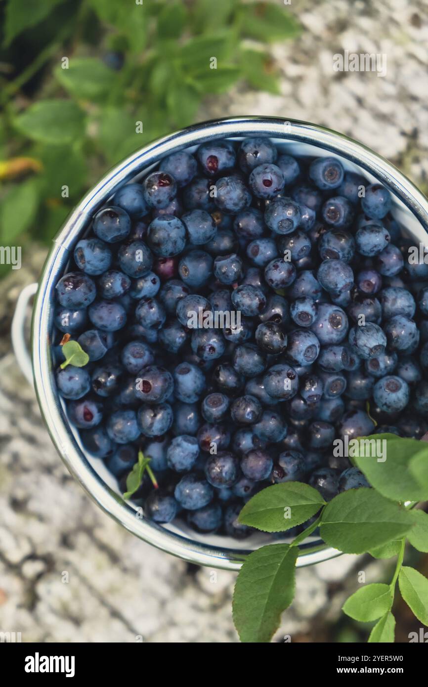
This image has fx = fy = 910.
Ranking the green leaf at column 264, row 591 and the bucket handle by distance from the camera, which comes out farther?
=> bucket handle
Please determine how far apart the green leaf at column 264, row 591 and the bucket handle at column 20, row 331 are. (Unit: centimeters)
=> 9.4
I need the actual distance from the blueberry at column 166, row 236 to point column 0, row 126, not the on-screen one. (Unit: centimeters)
=> 12.5
How far away does point column 190, row 255 sit from the point where this was shot (centimeters)?
=> 22.1
Say the depth of the blueberry at column 166, row 236. (Unit: centimeters)
=> 21.5
Point column 0, row 126 or point column 52, row 306: which one is farther away from the camera?
=> point column 0, row 126
Say how far point column 52, row 306 is from point column 190, row 255. (Unit: centimeters)
=> 3.6
I need to know: is point column 92, row 300 over 30 cm from the camera?
=> no
